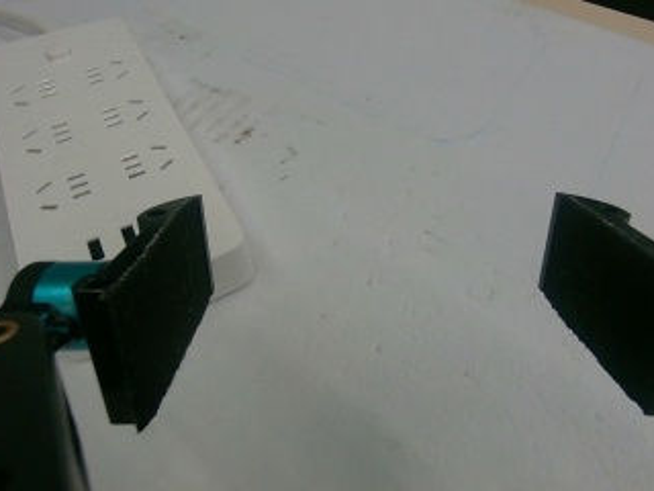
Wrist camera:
Order pixel [107, 154] and pixel [234, 408] by distance to the camera: which is closest? Reply in plain English.
Answer: Pixel [234, 408] is nearer the lens.
depth of pixel [72, 209]
Reply in plain English.
Answer: That's 19.9 cm.
Now find how far pixel [135, 459] is from pixel [229, 352]. Reply in plain English.
Answer: Approximately 5.1 cm.
Quick check: how far is pixel [234, 408] from pixel [252, 467]? Reply in plain English.
Answer: It's about 2.3 cm.
At what distance from the camera does pixel [229, 352] appear? Reply in plain English.
Answer: It's 19.1 cm away.
Please report the distance between the lens and pixel [135, 459]. Reply in plain English.
Answer: Close to 16.7 cm.
Estimate depth: pixel [252, 467]. Reply in plain English.
Answer: Roughly 16.5 cm.
